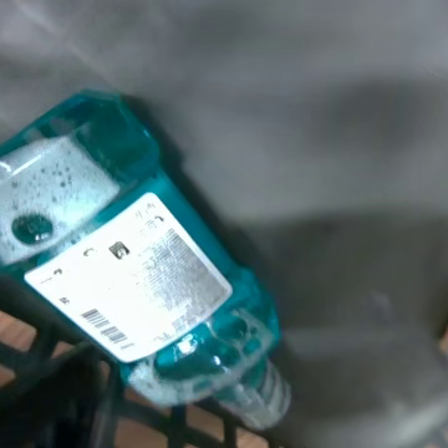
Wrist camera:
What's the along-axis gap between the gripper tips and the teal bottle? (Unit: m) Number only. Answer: 0.056
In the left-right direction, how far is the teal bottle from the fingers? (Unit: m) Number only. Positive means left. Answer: +0.073
